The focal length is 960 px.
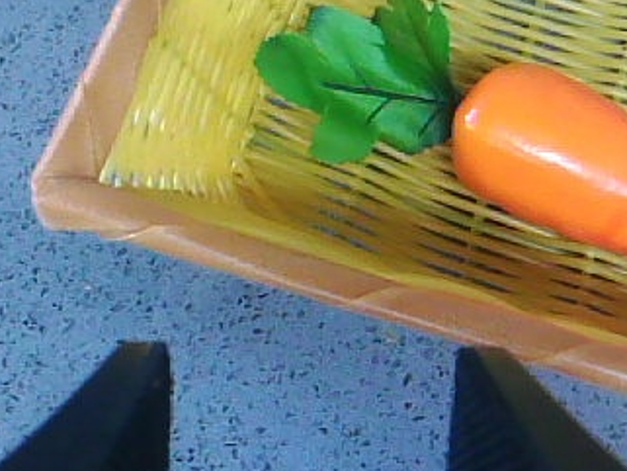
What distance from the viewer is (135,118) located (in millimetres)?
242

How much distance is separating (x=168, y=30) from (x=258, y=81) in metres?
0.05

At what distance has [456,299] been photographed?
0.21 m

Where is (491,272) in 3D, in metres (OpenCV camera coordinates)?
(0.052, 0.011, 0.282)

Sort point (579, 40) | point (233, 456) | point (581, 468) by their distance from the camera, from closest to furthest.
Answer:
point (581, 468)
point (233, 456)
point (579, 40)

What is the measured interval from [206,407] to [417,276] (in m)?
0.08

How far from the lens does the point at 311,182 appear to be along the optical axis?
0.29 metres

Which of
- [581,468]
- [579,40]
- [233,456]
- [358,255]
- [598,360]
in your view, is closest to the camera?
[581,468]

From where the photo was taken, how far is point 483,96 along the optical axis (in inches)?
10.47

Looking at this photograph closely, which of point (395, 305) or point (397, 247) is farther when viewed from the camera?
point (397, 247)

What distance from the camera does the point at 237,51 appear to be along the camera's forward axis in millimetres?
282

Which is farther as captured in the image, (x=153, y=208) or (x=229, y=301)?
(x=229, y=301)

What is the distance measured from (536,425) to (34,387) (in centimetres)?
22.1

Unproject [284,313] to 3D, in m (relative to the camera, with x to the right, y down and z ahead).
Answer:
(-0.009, 0.024, 0.294)

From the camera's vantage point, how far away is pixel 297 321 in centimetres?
29.3

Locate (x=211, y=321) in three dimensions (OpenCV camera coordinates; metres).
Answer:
(-0.031, 0.026, 0.293)

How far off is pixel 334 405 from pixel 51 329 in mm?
88

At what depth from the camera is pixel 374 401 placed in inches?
11.12

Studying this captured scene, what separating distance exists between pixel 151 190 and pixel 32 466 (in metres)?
0.16

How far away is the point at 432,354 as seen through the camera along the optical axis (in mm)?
287

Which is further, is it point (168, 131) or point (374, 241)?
point (374, 241)

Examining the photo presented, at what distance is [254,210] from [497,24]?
0.11 m

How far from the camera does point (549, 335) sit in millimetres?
212
